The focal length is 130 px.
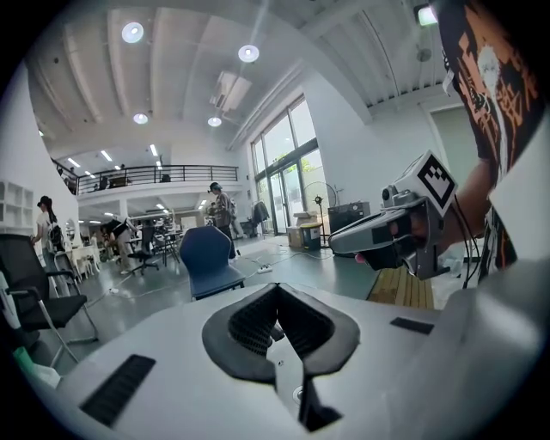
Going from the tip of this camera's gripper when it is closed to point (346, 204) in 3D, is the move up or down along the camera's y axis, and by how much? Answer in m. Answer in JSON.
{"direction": "up", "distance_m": 0.289}

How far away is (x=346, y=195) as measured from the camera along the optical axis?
259.1cm

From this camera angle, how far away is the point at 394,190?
6.56 inches

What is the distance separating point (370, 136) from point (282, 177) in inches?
119.06

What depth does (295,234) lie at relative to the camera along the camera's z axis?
10.382 ft

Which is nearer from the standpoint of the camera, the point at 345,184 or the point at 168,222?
the point at 345,184

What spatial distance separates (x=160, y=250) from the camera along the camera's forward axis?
361.6 cm

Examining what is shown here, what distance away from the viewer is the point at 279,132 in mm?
4220

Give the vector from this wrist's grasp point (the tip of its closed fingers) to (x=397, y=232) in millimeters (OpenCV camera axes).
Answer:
(141, -37, 15)

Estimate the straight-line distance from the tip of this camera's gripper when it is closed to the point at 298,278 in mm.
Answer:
1745

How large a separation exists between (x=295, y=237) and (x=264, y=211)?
7.245ft

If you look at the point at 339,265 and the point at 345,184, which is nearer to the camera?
the point at 339,265

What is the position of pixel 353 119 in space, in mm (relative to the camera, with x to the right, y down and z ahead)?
(1640, -2142, 2101)

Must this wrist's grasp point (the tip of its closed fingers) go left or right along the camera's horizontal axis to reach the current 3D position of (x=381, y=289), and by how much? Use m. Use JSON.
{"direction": "right", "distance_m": 1.174}

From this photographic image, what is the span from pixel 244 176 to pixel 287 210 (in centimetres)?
281.3

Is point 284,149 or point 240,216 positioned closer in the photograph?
point 284,149

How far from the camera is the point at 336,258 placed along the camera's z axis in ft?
7.020

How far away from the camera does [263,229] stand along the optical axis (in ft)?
18.517

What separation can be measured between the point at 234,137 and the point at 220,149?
0.944 metres

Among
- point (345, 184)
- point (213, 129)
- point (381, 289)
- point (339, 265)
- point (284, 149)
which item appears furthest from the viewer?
point (213, 129)

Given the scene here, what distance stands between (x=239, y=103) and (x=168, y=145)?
139.71 inches

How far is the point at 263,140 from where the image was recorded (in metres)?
4.884

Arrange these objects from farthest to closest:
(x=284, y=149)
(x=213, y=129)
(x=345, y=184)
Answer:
(x=213, y=129), (x=284, y=149), (x=345, y=184)

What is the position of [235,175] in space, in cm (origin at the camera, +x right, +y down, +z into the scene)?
(-205.6, -218.7, 610.3)

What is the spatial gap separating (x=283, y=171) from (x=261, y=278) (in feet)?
12.331

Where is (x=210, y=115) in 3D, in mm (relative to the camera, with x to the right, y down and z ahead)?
(-2929, -4672, 4520)

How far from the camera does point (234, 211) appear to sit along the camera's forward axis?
2575 mm
